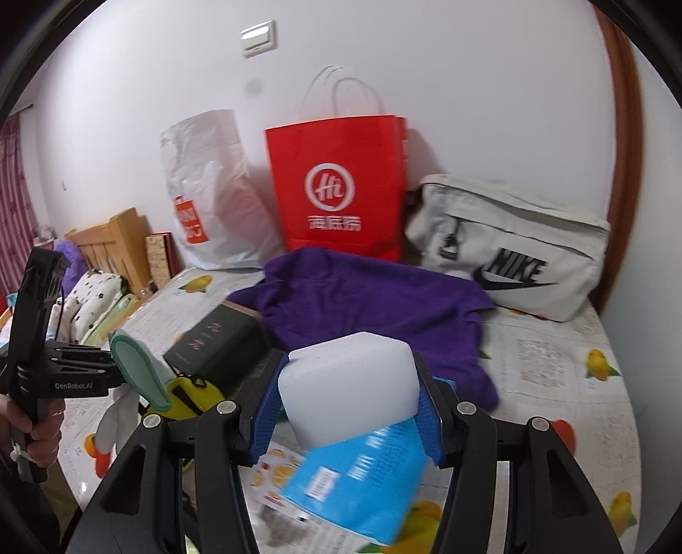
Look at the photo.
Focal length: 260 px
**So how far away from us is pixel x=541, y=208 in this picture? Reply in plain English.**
11.7 in from the camera.

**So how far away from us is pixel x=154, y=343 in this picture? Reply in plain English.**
13.8 in from the camera.

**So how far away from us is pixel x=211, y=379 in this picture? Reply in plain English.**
9.6 in from the camera.

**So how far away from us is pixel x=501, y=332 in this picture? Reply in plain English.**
12.9 in from the camera.

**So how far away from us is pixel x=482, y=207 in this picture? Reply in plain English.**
13.0 in from the camera.

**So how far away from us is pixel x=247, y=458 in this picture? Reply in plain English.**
2.3 in from the camera.

